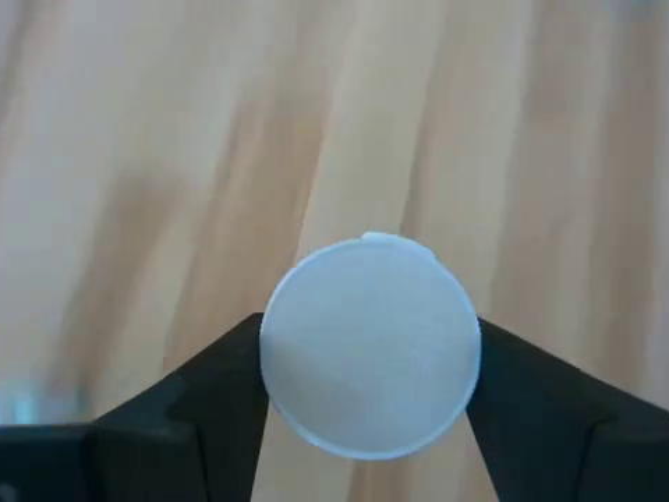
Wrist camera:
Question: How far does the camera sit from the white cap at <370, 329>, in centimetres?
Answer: Roughly 8.6 centimetres from the viewpoint.

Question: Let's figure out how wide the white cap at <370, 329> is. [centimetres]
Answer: The white cap at <370, 329>: about 4.3 centimetres.

